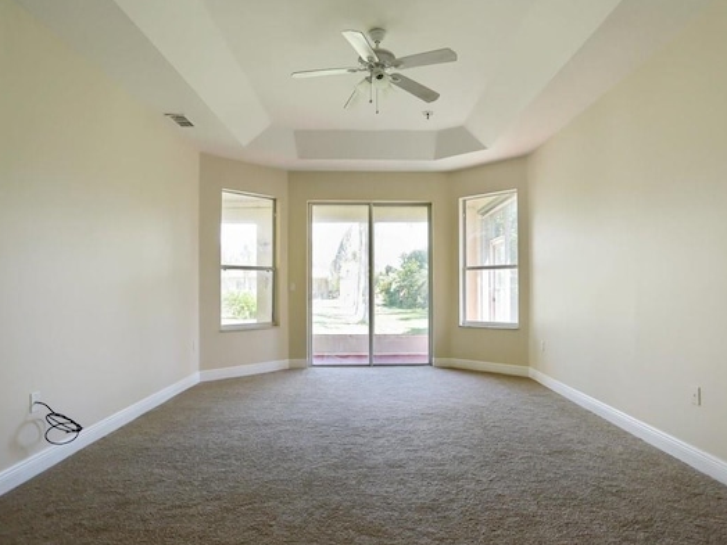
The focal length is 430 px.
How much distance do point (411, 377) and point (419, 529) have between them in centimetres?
315

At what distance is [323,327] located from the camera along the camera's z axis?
580cm

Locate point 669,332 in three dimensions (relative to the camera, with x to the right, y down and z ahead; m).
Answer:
(1.94, 0.38, 2.69)

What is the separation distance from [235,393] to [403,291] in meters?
2.51

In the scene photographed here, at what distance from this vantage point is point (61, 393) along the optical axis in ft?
9.01

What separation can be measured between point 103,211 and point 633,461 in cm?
389

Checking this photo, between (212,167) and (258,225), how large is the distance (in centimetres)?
88

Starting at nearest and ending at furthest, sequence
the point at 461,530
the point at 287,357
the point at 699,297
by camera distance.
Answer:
the point at 461,530 < the point at 699,297 < the point at 287,357

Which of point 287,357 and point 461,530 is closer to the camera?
point 461,530

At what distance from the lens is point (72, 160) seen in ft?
9.39

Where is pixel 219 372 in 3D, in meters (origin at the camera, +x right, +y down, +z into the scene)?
(-1.65, 1.15, 5.01)

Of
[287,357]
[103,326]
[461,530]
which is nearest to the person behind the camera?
[461,530]

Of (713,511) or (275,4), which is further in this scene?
(275,4)

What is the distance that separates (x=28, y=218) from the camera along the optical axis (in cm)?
249

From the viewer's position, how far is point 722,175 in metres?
2.31

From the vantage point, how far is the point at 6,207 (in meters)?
2.34

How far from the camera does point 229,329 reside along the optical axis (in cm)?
511

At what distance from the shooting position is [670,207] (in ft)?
8.84

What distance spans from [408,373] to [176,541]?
144 inches

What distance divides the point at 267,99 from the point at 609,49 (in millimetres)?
2890

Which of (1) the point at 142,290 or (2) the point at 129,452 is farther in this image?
(1) the point at 142,290

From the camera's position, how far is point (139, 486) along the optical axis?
232 cm

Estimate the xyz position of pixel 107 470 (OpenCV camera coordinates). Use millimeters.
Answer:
(-1476, 1148, 2522)
